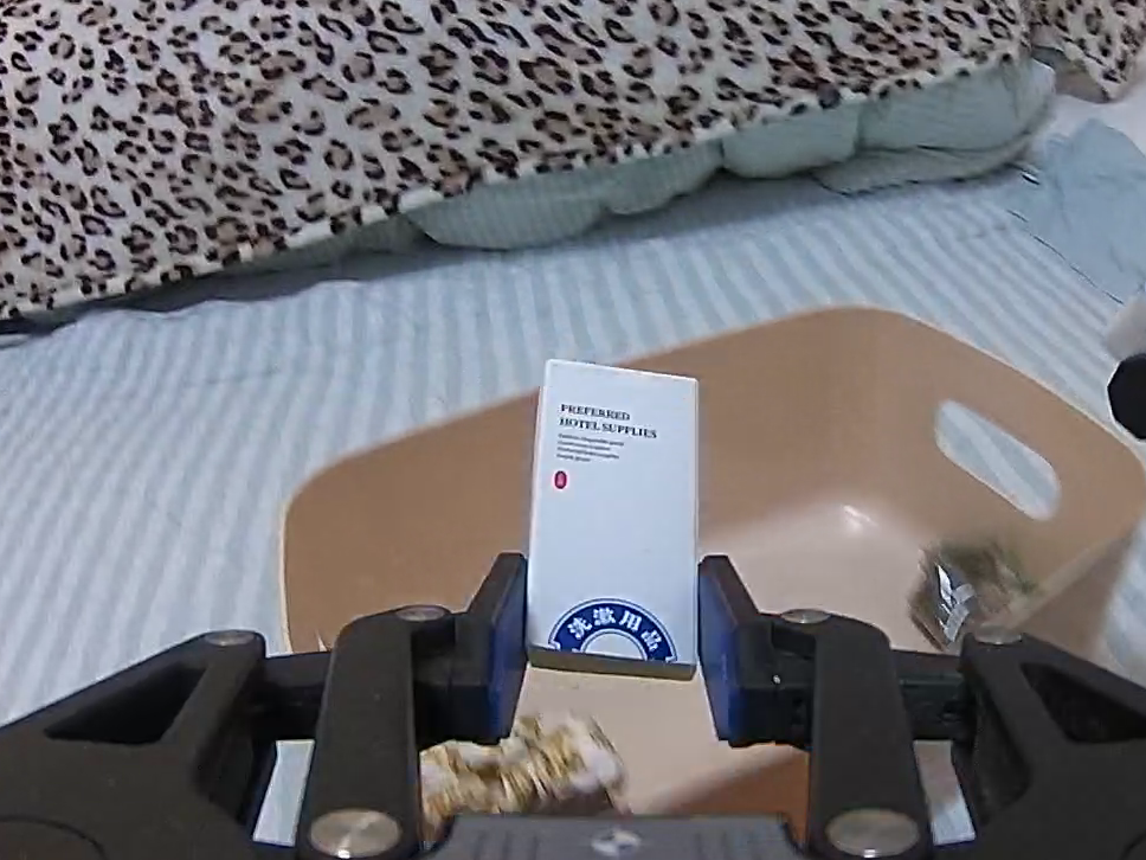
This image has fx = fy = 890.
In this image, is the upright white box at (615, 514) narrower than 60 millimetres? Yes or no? yes
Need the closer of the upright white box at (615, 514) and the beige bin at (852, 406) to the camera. upright white box
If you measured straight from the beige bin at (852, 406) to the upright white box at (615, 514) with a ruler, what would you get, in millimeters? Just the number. 306
